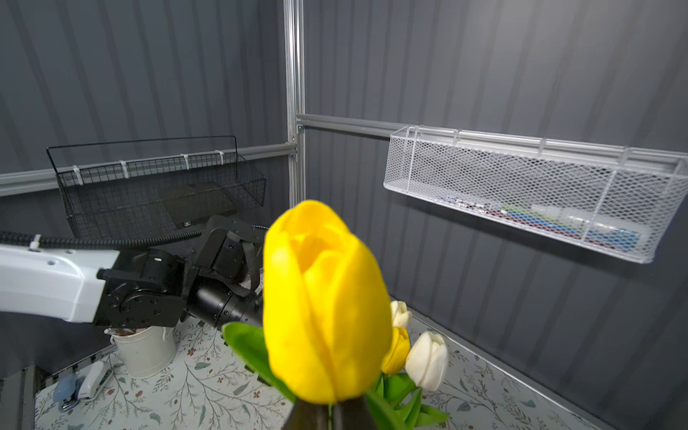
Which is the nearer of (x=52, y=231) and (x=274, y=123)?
(x=52, y=231)

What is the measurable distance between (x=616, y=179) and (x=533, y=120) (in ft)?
0.53

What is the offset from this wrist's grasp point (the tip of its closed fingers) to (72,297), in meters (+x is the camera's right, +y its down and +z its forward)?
(-0.244, 0.025, 0.130)

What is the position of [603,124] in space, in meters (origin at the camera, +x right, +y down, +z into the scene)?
(0.416, -0.123, 0.370)

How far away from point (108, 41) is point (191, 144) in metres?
0.23

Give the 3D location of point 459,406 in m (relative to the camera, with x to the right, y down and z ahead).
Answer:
(0.246, 0.354, 0.467)

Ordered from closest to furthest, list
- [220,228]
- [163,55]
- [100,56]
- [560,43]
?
[220,228] < [560,43] < [100,56] < [163,55]

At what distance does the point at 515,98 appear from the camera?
1.423 ft

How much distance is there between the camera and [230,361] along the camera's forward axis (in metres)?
0.54

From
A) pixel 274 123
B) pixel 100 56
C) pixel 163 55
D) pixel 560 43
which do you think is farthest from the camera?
pixel 274 123

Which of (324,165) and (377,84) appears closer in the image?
(377,84)

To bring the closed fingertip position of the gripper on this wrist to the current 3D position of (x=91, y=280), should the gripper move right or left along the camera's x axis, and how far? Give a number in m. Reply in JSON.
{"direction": "left", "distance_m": 0.229}

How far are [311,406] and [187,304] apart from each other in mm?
284

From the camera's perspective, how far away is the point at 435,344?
21.9 cm

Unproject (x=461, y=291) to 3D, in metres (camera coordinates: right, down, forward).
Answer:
(0.314, 0.184, 0.590)

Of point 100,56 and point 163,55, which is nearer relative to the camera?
point 100,56

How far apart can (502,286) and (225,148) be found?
2.544ft

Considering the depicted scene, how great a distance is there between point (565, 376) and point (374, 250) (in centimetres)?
47.1

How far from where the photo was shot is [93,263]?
9.30 inches

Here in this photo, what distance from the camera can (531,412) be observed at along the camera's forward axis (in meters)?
0.46

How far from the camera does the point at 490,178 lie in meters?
0.43

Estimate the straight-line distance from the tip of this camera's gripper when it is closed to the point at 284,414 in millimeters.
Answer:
481

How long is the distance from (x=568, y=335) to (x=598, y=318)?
61mm

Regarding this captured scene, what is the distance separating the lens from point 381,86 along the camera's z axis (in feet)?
2.00

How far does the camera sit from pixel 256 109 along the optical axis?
29.28 inches

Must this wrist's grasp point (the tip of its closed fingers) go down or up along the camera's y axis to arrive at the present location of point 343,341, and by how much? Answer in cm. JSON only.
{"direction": "up", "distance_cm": 1.7}

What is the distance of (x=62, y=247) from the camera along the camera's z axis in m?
0.23
